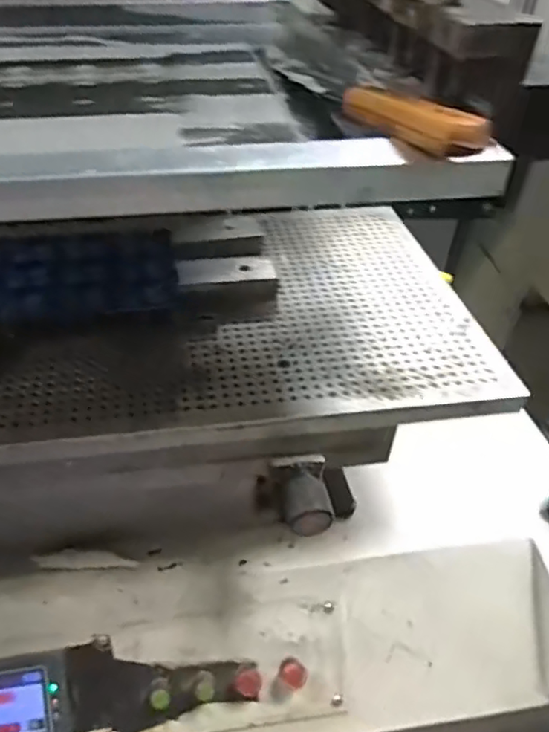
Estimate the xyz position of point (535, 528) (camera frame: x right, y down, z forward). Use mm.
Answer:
(263, 167, 601)

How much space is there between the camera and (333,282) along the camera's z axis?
1.867 ft

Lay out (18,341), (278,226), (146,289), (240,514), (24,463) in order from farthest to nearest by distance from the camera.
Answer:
(278,226), (240,514), (146,289), (18,341), (24,463)

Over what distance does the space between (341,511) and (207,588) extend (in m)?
0.155

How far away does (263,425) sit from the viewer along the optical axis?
0.428 m

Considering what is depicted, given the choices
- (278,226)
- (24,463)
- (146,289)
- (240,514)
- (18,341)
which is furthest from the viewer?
(278,226)

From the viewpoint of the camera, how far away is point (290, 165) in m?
0.283

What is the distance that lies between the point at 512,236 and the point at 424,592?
91.9 cm

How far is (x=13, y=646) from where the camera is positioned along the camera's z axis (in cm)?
48.9

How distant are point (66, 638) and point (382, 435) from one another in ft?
1.096

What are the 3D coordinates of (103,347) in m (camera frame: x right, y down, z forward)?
(-0.138, -0.014, 0.465)

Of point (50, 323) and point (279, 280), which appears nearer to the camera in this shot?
point (50, 323)

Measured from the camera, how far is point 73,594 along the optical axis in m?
0.515

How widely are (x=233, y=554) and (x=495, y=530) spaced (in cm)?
27.0

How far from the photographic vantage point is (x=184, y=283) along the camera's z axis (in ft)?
1.721

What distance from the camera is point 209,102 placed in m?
0.415

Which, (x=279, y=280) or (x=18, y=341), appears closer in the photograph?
(x=18, y=341)

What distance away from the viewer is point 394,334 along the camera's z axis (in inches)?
20.07

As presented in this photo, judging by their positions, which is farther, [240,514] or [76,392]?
[240,514]

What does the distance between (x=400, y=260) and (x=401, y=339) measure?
0.132 metres

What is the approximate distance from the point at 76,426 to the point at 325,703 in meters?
0.357

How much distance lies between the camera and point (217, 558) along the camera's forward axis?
21.23 inches

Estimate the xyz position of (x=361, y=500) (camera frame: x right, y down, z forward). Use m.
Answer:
(0.090, 0.142, 0.610)
